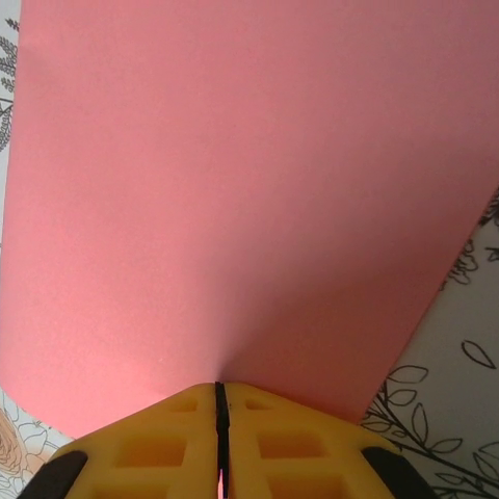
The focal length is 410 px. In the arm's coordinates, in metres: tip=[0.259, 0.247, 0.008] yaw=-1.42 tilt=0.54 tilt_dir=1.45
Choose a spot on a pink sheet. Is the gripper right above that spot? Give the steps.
Pink sheet: pixel (251, 182)
Spot straight below the gripper: (224, 402)
Gap right in the picture ≈ 0.007 m
Gap up in the picture ≈ 0.051 m
Picture right, in the arm's axes = (cos(yaw), sin(yaw)) = (cos(-1.42), sin(-1.42)) = (0.150, -0.989)
Picture up, in the arm's axes = (-sin(yaw), cos(yaw)) = (0.989, 0.150)
Move = gap right · picture right + gap up · picture up = 0.007 · (0.150, -0.989) + 0.051 · (0.989, 0.150) = (0.051, 0.001) m
Target = tip + move = (0.259, 0.247) + (0.051, 0.001) = (0.310, 0.248) m
Distance to move = √(0.051² + 0.001²) = 0.051 m
Lined up (within 0.02 m)? 0.051 ≥ 0.02, so no
